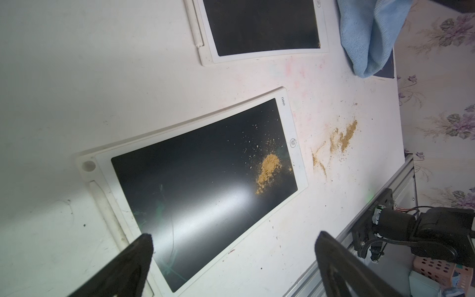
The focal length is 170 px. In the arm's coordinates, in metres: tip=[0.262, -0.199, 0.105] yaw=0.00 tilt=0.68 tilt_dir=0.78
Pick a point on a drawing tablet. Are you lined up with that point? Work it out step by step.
Drawing tablet: at (200, 193)
Where the gripper would land if lowered straight down: (189, 195)
Gap right in the picture ≈ 0.013 m
Gap up in the picture ≈ 0.001 m
Picture right, in the arm's axes = (cos(yaw), sin(yaw)) = (cos(0.00), sin(0.00)) = (1.000, 0.000)
Picture up, in the arm's axes = (-sin(yaw), cos(yaw)) = (0.000, 1.000)
Move = gap right × picture right + gap up × picture up = 0.013 × (1.000, 0.000) + 0.001 × (0.000, 1.000) = (0.013, 0.001) m
Target = tip + move = (0.262, -0.199) + (0.013, 0.001) = (0.275, -0.198) m
Length of the move = √(0.013² + 0.001²) = 0.013 m
Lined up (within 0.02 m)? 0.013 < 0.02, so yes
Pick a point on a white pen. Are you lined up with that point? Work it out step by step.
White pen: at (105, 206)
Where the gripper would land if lowered straight down: (189, 195)
Gap right in the picture ≈ -0.073 m
Gap up in the picture ≈ 0.002 m
Picture right, in the arm's axes = (cos(yaw), sin(yaw)) = (cos(0.00), sin(0.00)) = (1.000, 0.000)
Picture up, in the arm's axes = (-sin(yaw), cos(yaw)) = (0.000, 1.000)
Move = gap right × picture right + gap up × picture up = -0.073 × (1.000, 0.000) + 0.002 × (0.000, 1.000) = (-0.073, 0.002) m
Target = tip + move = (0.262, -0.199) + (-0.073, 0.002) = (0.189, -0.197) m
Length of the move = √((-0.073)² + 0.002²) = 0.073 m
Lined up (within 0.02 m)? 0.073 ≥ 0.02, so no
